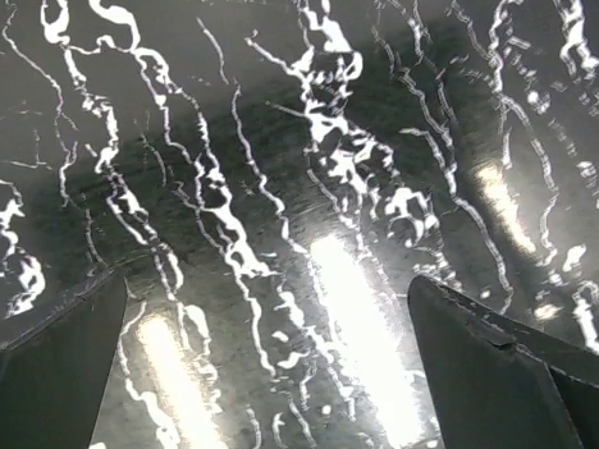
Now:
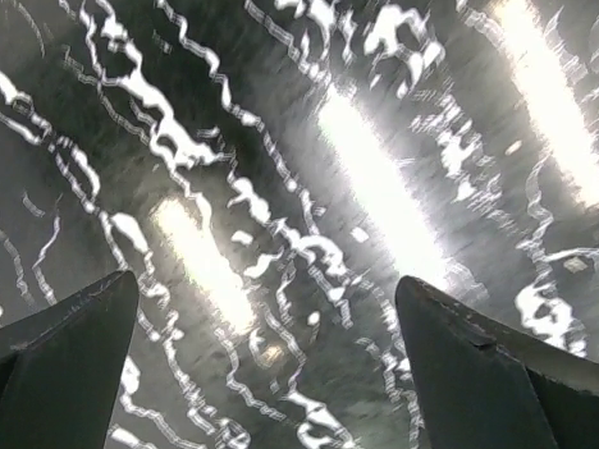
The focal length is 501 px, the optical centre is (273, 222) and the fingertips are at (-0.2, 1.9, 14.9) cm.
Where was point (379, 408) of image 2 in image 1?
out of view
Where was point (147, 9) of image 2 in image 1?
[241, 166]
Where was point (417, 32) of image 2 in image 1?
[422, 205]
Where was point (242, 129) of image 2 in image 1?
[293, 256]
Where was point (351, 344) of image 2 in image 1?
[353, 436]
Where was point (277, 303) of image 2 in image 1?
[299, 393]
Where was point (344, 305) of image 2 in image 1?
[351, 402]
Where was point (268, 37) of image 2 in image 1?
[319, 196]
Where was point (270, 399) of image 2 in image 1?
out of view
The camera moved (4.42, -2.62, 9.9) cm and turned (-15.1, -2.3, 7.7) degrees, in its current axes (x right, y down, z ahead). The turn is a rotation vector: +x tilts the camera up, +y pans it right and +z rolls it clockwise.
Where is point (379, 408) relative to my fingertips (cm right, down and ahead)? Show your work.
Match in image 1: out of view, so can't triangulate
Estimated depth ≈ 33.0 cm
Right of the camera ≈ 7.1 cm
Down from the camera ≈ 12.4 cm
From the fingertips = (right, down, depth) - fingertips = (7.1, 12.4, 33.0) - (-0.2, 1.9, 14.9) = (7.3, 10.5, 18.1) cm
Is that point where the fingertips would close? no
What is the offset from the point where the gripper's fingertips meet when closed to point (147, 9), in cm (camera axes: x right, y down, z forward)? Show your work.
Match in image 1: (241, 166)
Lens distortion: small
Without the rotation = (241, 166) rotated by (15.1, 2.3, -7.7) degrees = (243, 29)
Shift in x = 243 - 147 = 96 px
Pixels from centre = 243 - 273 = -30 px
Depth = (focal length × move right - pixels from centre × move ahead) / shift = (501 × 4.42 - (-30) × 9.9) / 96 = (2214.42 - (-297)) / 96 = 2511.42 / 96 = 26.2 cm
Right of the camera = (x - centre x) × depth / focal length = (147 - 273) × 26.2 / 501 = -6.6 cm
Down from the camera = (y - centre y) × depth / focal length = (9 - 222) × 26.2 / 501 = -11.1 cm
From the fingertips = (right, down, depth) - fingertips = (-6.6, -11.1, 26.2) - (-0.2, 1.9, 14.9) = (-6.4, -13.0, 11.3) cm
Is that point where the fingertips would close? no
